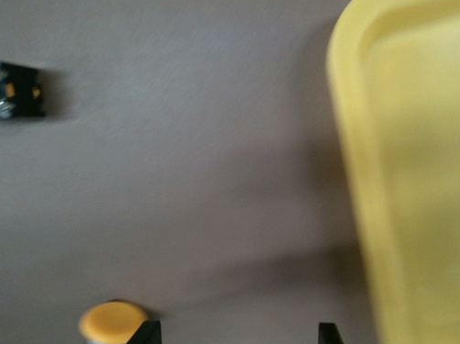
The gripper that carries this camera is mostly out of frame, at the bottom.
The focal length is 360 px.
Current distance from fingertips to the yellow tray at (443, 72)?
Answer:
around 18.4 centimetres
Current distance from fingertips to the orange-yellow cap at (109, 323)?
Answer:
around 11.2 centimetres
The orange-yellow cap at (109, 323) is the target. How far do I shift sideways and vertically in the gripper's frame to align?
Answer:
9.0 centimetres to the left; 2.1 centimetres down
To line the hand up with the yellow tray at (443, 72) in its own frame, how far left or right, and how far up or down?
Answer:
11.5 centimetres to the right; 13.4 centimetres up
